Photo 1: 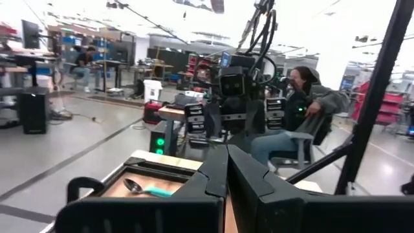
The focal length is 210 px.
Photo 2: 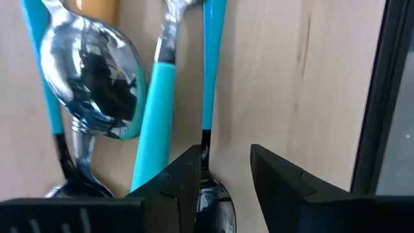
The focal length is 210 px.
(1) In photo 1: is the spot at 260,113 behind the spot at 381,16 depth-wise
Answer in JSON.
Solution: {"answer": false}
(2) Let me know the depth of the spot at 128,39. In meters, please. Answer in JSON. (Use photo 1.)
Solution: {"answer_m": 5.00}
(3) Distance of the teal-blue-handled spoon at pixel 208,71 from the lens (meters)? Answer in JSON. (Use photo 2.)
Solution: {"answer_m": 0.11}
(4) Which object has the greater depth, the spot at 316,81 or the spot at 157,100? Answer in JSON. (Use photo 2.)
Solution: {"answer": "spot at 316,81"}
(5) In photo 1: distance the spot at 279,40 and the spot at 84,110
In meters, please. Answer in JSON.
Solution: {"answer_m": 4.47}
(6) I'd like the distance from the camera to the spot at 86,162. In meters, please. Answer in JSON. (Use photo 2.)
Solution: {"answer_m": 0.11}
